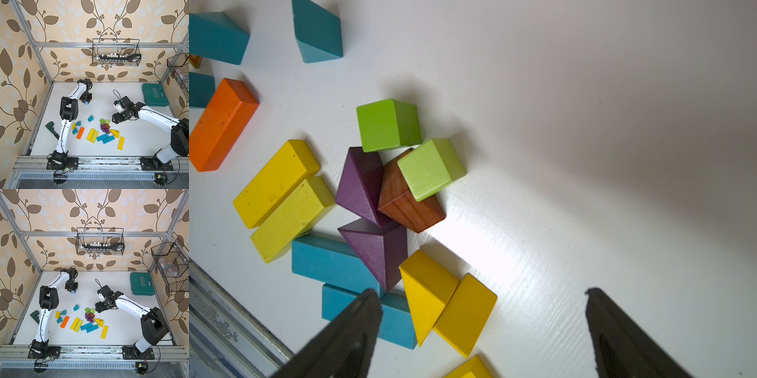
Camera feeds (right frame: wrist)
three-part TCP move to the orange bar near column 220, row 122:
left: 22.9 cm, up: 2.3 cm, forward: 14.6 cm
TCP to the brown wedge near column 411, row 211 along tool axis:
8.0 cm
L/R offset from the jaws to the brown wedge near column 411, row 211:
left: 4.7 cm
